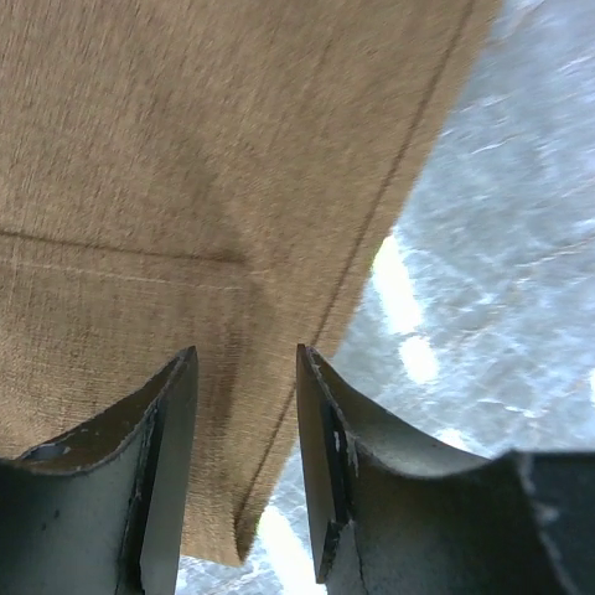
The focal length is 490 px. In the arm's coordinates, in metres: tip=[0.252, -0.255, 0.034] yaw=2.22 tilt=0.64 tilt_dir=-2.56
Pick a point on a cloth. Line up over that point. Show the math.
Cloth: at (97, 186)
Going straight down, the gripper lands at: (243, 337)
Error right in the image ≈ -0.046 m
Error up in the image ≈ 0.052 m
Image right, in the arm's axes = (cos(yaw), sin(yaw)) = (cos(2.22), sin(2.22)) = (-0.605, 0.797)
Image up, in the arm's axes = (-sin(yaw), cos(yaw)) = (-0.797, -0.605)
Move = error right × image right + error up × image up = -0.046 × (-0.605, 0.797) + 0.052 × (-0.797, -0.605) = (-0.014, -0.068) m
Goal = tip + move = (0.252, -0.255) + (-0.014, -0.068) = (0.238, -0.323) m
Distance to move = √((-0.014)² + (-0.068)²) = 0.069 m
Lined up before moving (within 0.02 m)? 0.069 ≥ 0.02, so no
